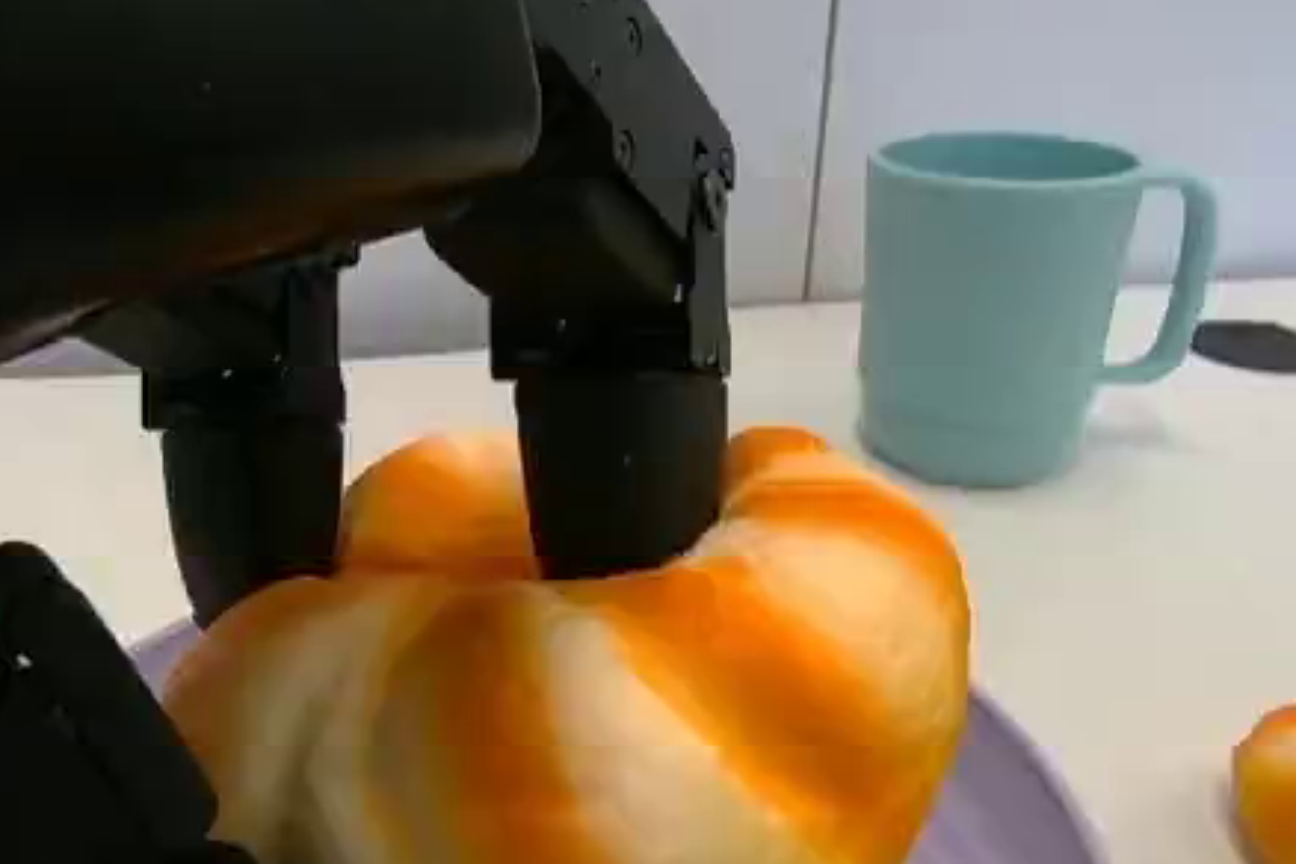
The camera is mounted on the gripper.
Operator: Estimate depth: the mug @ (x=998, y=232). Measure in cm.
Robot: approximately 32.9 centimeters
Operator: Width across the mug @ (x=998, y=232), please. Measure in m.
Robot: approximately 0.106 meters
